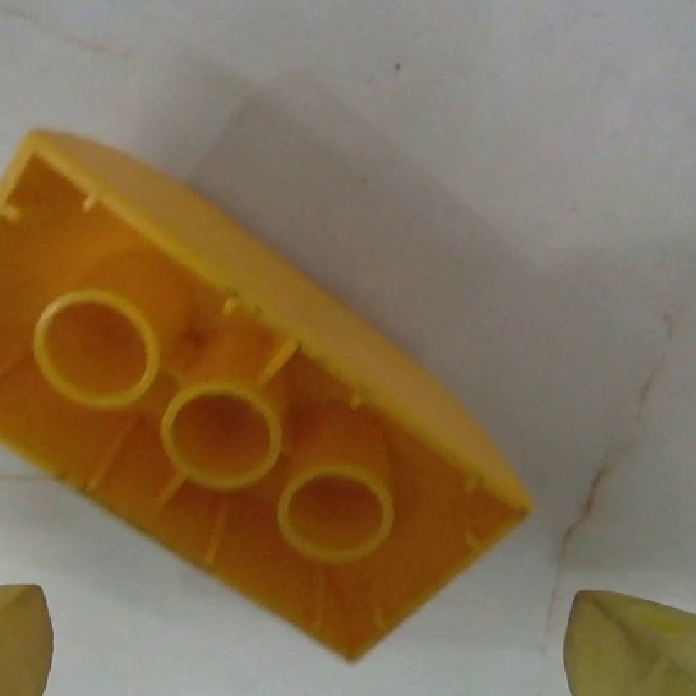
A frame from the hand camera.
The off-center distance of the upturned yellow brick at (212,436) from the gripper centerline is 1.2 cm left.
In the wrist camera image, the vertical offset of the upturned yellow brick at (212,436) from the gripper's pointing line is 3.2 cm up.
